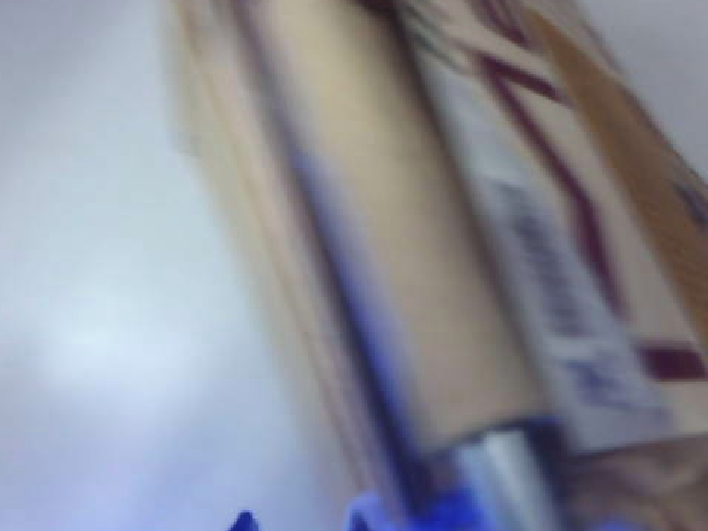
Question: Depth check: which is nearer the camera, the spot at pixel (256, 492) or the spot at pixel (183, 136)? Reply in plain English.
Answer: Looks like the spot at pixel (256, 492).

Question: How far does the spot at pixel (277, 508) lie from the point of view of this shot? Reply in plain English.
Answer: Approximately 213 mm.

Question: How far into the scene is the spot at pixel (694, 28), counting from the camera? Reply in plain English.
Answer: Maybe 230 mm.

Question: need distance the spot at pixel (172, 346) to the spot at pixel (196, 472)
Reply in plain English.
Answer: About 46 mm apart.

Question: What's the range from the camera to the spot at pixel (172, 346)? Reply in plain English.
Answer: Its depth is about 244 mm.

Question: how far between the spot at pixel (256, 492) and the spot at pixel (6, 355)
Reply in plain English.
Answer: Estimated: 119 mm.

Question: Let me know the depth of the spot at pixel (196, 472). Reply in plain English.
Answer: Depth: 224 mm.

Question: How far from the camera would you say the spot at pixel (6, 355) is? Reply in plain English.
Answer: About 263 mm from the camera.

